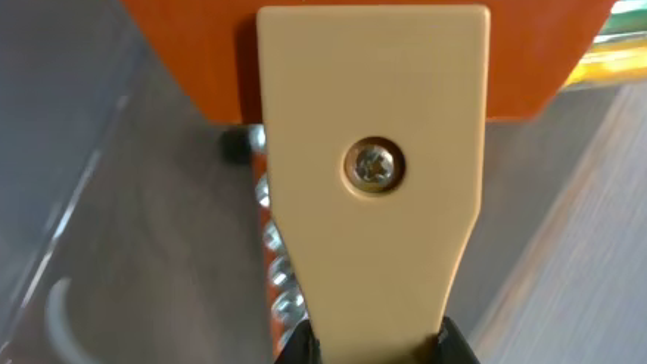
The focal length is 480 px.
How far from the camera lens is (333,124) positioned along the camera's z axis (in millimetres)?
69

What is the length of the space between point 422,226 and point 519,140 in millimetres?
122

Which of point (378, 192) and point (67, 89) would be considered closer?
point (378, 192)

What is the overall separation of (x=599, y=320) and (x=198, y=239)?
0.166m

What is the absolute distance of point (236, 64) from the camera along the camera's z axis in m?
0.070

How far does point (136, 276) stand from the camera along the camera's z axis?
0.615ft

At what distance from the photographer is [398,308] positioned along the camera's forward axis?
0.078m

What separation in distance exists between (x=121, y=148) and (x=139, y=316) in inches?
2.52

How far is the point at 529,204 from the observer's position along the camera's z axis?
18.1 centimetres

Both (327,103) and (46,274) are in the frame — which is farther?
(46,274)

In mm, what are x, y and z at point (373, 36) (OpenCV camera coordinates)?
(7, -20, 65)

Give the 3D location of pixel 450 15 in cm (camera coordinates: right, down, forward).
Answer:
(1.7, -2.3, 6.3)

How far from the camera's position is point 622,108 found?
0.570 ft

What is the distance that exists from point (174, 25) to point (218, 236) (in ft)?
0.408

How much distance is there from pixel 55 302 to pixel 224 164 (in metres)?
0.082

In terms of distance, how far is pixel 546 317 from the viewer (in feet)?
0.622

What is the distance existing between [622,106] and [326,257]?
157mm

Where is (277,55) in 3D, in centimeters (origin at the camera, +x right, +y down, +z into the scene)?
(-0.6, -1.7, 6.7)

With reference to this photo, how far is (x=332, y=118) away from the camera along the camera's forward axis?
69 millimetres

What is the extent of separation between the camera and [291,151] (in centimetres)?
7.1
